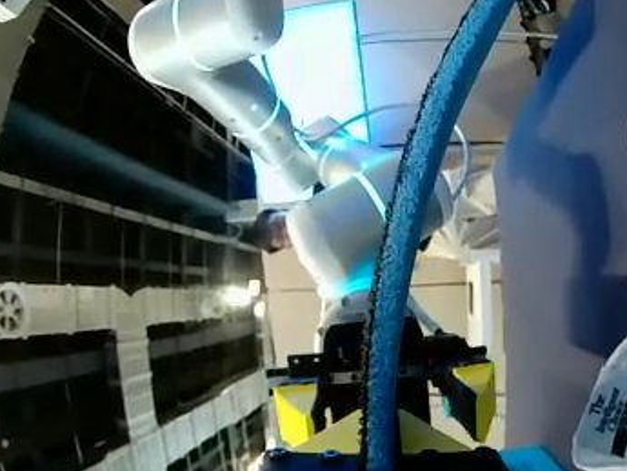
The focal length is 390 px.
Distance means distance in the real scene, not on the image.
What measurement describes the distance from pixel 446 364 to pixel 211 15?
40.5 cm

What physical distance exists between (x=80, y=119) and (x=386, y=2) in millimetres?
3311

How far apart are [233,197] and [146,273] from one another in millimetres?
1973

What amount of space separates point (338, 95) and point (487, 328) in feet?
4.260

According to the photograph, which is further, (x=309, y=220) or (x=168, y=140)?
(x=168, y=140)

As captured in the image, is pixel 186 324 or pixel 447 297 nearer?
pixel 447 297

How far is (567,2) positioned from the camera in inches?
60.60

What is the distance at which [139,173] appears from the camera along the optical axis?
13.579ft

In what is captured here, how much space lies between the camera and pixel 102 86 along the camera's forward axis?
12.307 ft

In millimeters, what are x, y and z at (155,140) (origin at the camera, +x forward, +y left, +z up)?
(4510, 2037, 1203)

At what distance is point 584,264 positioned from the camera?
0.409m

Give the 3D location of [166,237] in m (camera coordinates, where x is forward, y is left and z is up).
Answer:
(5.020, 2.031, 0.003)

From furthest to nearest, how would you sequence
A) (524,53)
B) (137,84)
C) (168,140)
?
(168,140) → (137,84) → (524,53)

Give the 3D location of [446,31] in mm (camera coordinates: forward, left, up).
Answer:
(2143, -797, 1346)

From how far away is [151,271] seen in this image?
4.727 m

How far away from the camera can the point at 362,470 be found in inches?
2.75

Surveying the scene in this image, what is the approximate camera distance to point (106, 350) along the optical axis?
3.847 m

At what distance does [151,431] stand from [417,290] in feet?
12.892

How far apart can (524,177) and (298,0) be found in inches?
94.24

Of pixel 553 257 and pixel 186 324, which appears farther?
pixel 186 324

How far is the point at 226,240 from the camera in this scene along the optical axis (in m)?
6.216

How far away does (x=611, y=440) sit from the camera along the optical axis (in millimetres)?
107

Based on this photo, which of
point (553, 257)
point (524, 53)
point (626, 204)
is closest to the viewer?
point (626, 204)
